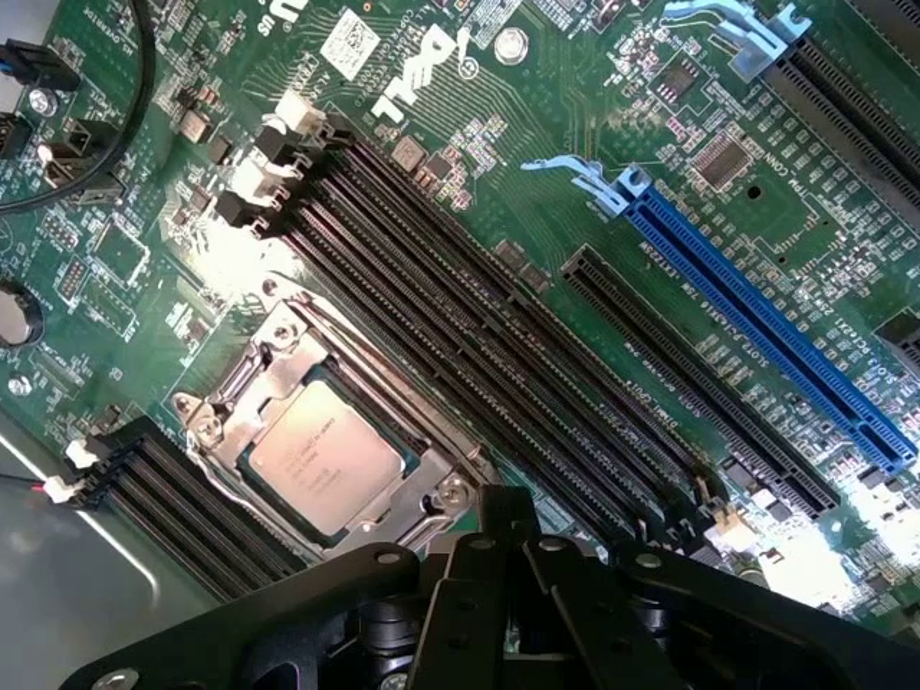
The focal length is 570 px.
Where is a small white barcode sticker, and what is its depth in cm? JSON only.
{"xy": [348, 43], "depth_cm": 14.4}
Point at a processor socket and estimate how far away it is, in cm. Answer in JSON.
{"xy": [338, 453], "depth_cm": 17.3}
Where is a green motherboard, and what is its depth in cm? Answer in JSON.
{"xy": [489, 144], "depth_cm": 14.3}
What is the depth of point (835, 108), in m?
0.116
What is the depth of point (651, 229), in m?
0.130
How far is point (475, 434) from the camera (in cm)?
16.6
